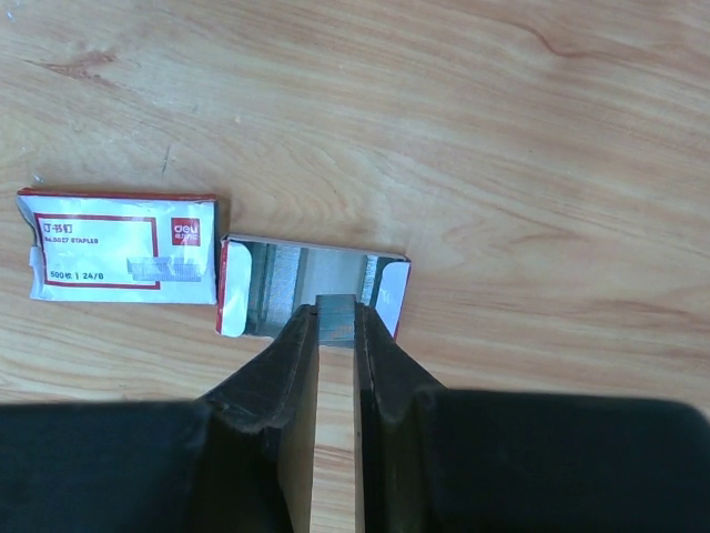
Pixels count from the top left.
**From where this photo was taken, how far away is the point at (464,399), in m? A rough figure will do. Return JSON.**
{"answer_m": 0.03}

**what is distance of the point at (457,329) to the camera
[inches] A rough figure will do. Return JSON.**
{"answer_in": 8}

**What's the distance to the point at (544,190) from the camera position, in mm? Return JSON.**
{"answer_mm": 183}

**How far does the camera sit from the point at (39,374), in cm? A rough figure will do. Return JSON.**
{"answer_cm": 19}

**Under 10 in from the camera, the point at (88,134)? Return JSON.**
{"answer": true}

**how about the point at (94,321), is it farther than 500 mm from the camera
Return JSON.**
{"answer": false}

